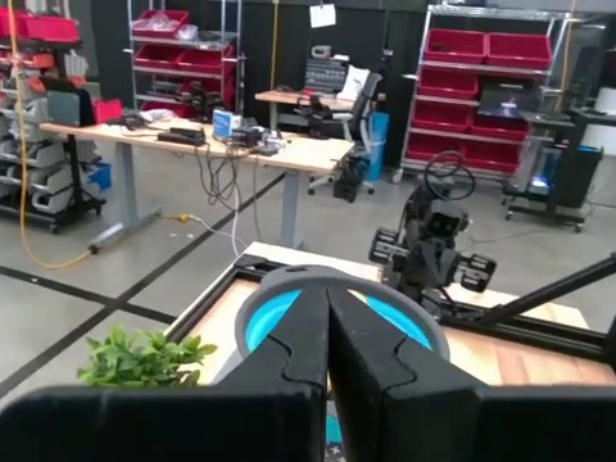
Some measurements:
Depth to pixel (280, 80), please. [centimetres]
The depth is 516 centimeters.

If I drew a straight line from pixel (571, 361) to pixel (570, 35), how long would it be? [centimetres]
My estimate is 444 centimeters.

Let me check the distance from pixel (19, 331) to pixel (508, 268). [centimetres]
~302 centimeters

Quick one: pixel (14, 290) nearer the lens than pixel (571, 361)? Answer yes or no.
no

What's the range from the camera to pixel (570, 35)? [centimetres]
It's roughly 409 centimeters from the lens.

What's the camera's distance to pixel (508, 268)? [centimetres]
Approximately 300 centimeters.

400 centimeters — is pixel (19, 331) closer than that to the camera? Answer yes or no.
yes

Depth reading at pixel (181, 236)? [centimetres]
The camera is 304 centimeters from pixel (181, 236).

